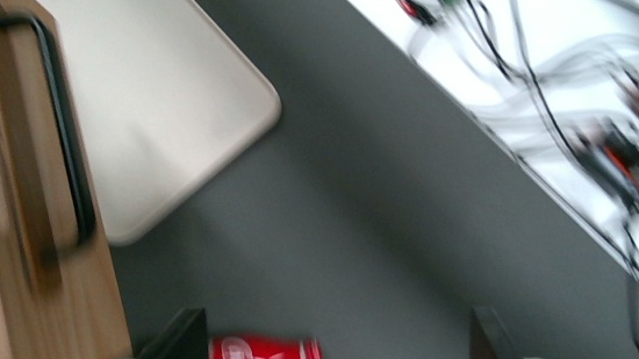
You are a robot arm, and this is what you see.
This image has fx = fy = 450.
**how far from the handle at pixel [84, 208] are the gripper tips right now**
~21.3 cm

